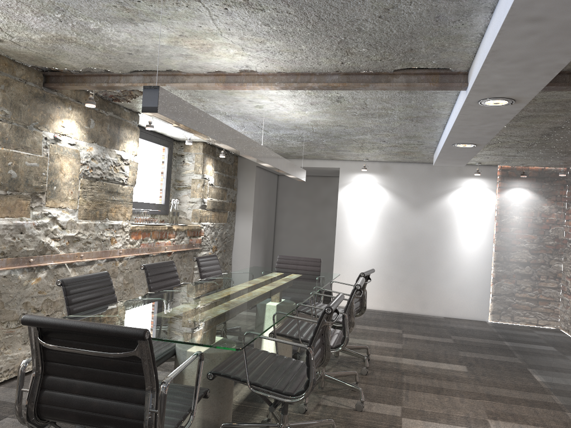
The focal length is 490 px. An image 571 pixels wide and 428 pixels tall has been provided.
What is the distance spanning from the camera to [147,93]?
2044 millimetres

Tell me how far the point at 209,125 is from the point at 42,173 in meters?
1.66

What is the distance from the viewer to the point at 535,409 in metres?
3.49

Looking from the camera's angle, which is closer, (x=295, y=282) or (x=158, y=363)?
(x=158, y=363)

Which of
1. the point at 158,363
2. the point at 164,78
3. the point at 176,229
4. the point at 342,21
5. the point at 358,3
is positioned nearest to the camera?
the point at 358,3

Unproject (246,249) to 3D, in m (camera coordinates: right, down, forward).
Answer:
(-0.60, 0.55, 7.61)

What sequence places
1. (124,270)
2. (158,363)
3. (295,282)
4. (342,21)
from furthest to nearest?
(124,270)
(295,282)
(158,363)
(342,21)

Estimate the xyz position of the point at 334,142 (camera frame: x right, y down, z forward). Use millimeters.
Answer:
(565, -830, 5725)

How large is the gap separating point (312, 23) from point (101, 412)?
6.09ft

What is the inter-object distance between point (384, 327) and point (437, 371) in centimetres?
168

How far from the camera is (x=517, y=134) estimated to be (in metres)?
4.57

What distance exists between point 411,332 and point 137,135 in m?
3.72

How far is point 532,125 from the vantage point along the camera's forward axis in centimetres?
418

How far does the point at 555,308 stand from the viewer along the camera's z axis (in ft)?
12.9

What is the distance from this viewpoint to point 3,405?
2964 millimetres

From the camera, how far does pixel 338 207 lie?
7297mm

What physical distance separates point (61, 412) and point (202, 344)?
545mm

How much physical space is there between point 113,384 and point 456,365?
356 centimetres

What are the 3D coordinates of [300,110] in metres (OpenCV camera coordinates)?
(0.13, -0.87, 4.18)

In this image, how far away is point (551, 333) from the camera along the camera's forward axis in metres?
4.00

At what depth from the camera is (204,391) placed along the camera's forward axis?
2.11 metres

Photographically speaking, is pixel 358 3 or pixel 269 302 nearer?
pixel 358 3

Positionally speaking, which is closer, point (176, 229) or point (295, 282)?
point (295, 282)
